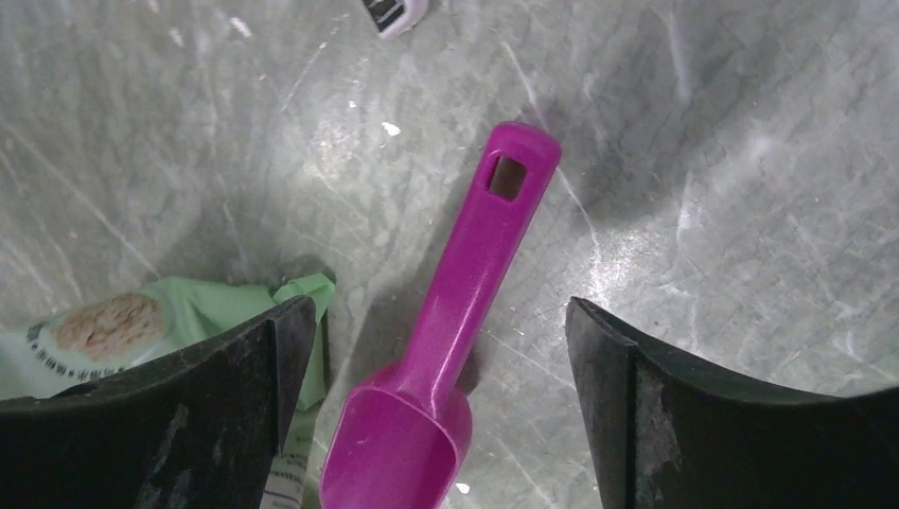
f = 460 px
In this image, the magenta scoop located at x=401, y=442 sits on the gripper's left.
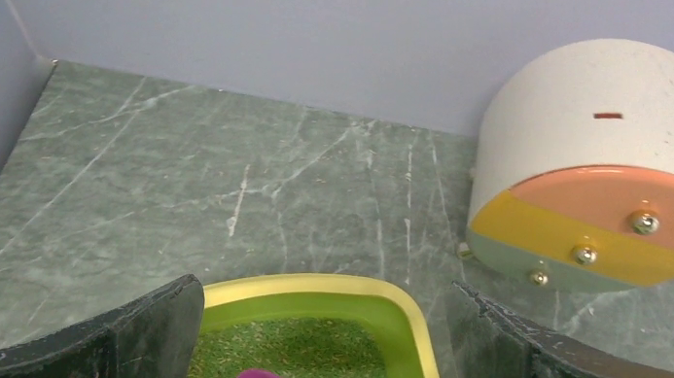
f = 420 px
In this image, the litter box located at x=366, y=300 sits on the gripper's right.
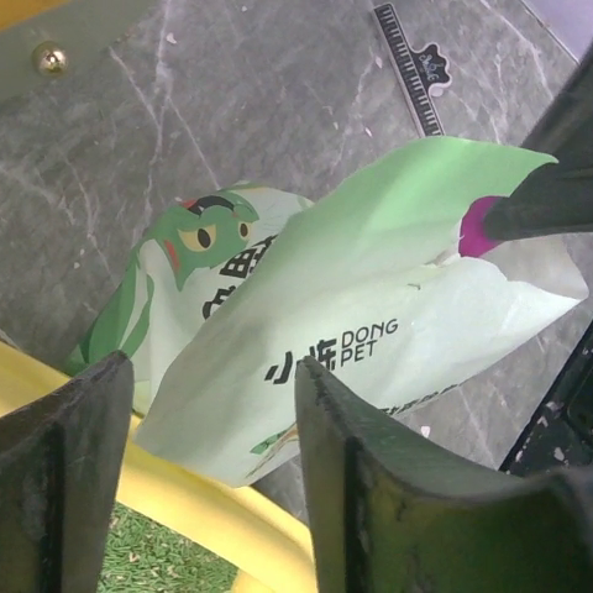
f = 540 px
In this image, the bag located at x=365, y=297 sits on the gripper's right.
